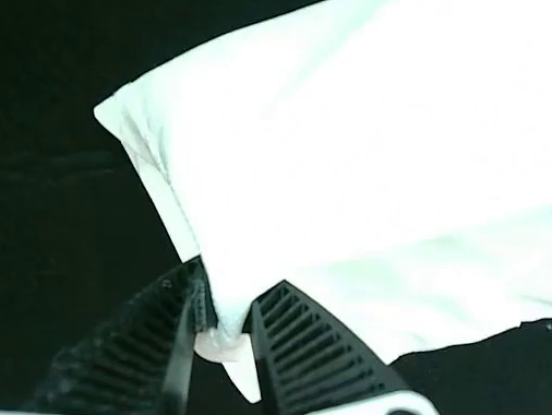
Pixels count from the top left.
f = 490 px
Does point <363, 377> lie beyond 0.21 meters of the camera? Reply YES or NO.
NO

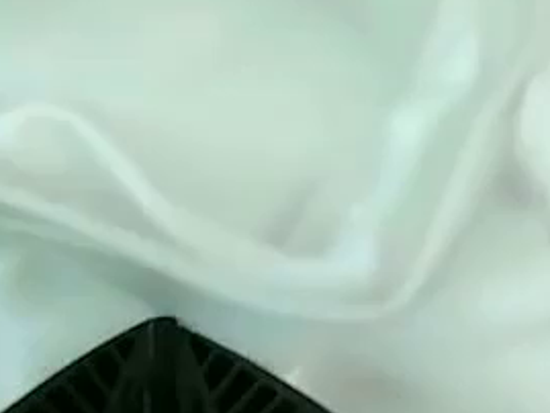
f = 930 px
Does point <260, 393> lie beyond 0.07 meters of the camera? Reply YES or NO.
YES

